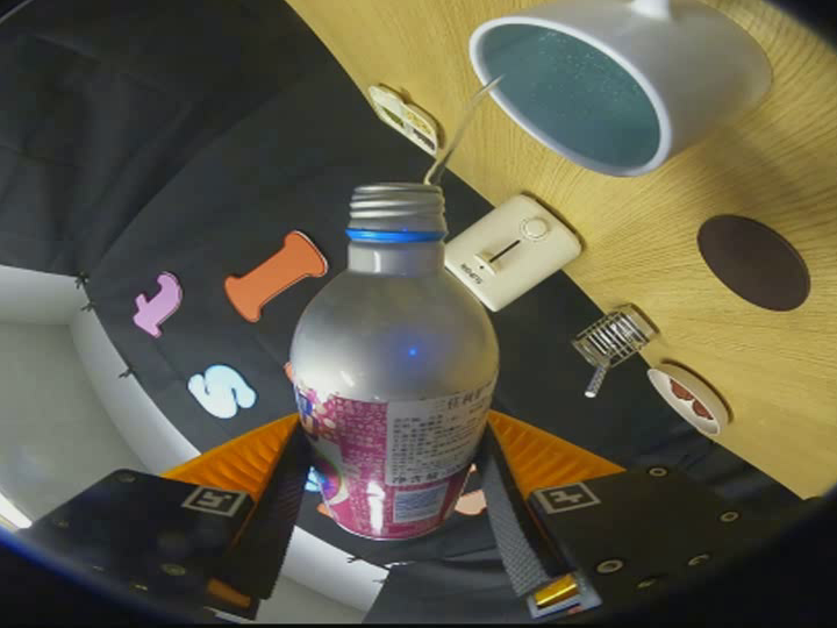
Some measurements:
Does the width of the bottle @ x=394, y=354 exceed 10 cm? no
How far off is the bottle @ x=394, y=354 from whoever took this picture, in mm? About 97 mm.
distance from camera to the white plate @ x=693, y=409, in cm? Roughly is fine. Approximately 42 cm.
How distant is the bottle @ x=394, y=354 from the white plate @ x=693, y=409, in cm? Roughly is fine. 63 cm
